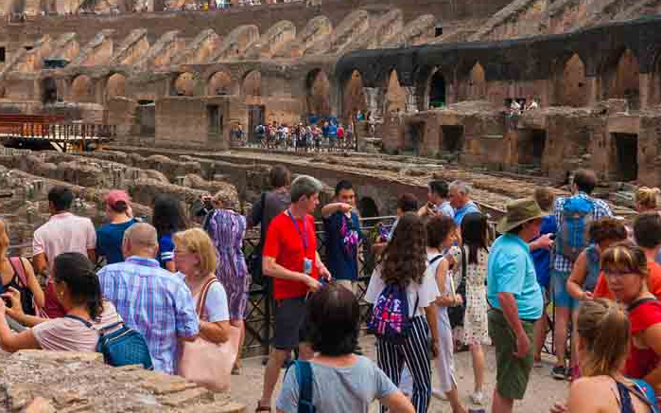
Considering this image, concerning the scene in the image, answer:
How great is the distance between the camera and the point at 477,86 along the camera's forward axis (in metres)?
27.7

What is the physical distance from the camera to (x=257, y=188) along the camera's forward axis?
18771 millimetres

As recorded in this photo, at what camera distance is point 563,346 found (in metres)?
6.55

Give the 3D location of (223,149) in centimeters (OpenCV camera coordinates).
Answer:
(-365, -195, 2849)

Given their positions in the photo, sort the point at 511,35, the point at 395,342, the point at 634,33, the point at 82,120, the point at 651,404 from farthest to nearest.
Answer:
the point at 82,120 → the point at 511,35 → the point at 634,33 → the point at 395,342 → the point at 651,404

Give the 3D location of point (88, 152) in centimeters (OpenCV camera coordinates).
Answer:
(-920, -206, 3140)

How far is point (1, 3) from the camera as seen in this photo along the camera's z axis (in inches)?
2167

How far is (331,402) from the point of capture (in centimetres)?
342

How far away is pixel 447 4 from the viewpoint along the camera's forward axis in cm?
3754

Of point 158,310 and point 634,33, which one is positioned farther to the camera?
point 634,33

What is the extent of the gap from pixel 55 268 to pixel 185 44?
135ft

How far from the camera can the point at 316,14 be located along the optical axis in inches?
1669

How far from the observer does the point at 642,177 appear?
15825mm

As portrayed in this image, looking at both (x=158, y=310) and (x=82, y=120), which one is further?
(x=82, y=120)

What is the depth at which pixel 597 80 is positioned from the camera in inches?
939

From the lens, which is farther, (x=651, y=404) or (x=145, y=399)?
(x=145, y=399)

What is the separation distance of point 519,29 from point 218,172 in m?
15.8

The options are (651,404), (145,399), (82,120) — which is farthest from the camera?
(82,120)

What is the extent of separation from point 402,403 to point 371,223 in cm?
778

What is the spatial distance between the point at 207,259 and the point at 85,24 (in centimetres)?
4893

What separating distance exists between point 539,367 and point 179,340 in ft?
11.9

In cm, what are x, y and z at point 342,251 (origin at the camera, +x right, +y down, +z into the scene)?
(9, 35, 663)

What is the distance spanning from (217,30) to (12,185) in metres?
32.5
